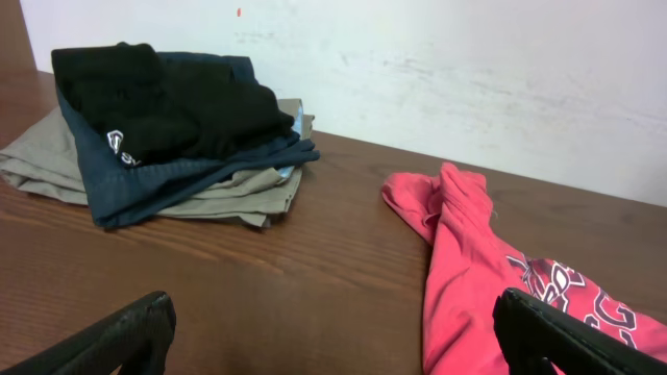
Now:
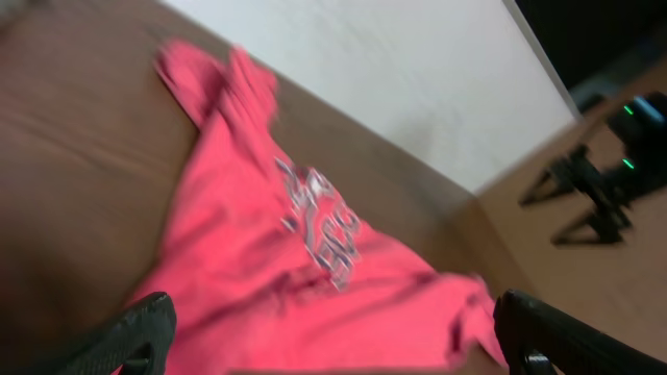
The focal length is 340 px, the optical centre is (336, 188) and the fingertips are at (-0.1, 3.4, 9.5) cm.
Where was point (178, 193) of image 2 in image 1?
[427, 306]
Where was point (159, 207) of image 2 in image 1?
[415, 322]
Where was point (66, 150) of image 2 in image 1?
[341, 280]
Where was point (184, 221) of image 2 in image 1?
[439, 333]
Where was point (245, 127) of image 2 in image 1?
[469, 233]
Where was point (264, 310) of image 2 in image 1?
out of view
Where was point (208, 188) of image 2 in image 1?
[451, 297]
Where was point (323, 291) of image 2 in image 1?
out of view
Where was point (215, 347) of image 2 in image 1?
out of view
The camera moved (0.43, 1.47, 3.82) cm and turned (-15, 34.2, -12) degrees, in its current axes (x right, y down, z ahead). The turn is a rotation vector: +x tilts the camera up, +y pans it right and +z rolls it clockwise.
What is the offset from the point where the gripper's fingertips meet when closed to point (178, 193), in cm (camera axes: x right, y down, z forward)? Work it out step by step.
Match in image 1: (427, 306)
Lens distortion: small, but there's too little parallax to triangulate reliably
Depth by eye ≈ 27.7 cm
Right of the camera = (x - centre x) · depth / focal length = (178 - 336) · 27.7 / 340 = -12.9 cm
Down from the camera = (y - centre y) · depth / focal length = (193 - 188) · 27.7 / 340 = 0.4 cm
From the fingertips = (right, down, depth) - fingertips = (-12.9, 0.4, 27.7) - (-0.1, 3.4, 9.5) = (-12.8, -3.0, 18.2) cm
If I closed now, would that point be between the fingertips? no
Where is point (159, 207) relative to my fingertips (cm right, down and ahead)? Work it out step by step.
Match in image 1: (415, 322)
Lens distortion: small
With the camera's turn undone = (415, 322) rotated by (15, -34.2, 12) degrees = (186, 221)
Disparity in x = 186 - 159 = 27 px
Pixels from centre = 186 - 336 = -150 px
Depth = (focal length · move right - pixels from centre · move ahead) / disparity = (340 · 0.43 - (-150) · 3.82) / 27 = (146.2 - (-573)) / 27 = 719.2 / 27 = 26.6 cm
Right of the camera = (x - centre x) · depth / focal length = (159 - 336) · 26.6 / 340 = -13.8 cm
Down from the camera = (y - centre y) · depth / focal length = (207 - 188) · 26.6 / 340 = 1.5 cm
From the fingertips = (right, down, depth) - fingertips = (-13.8, 1.5, 26.6) - (-0.1, 3.4, 9.5) = (-13.7, -1.9, 17.1) cm
If I closed now, would that point be between the fingertips? no
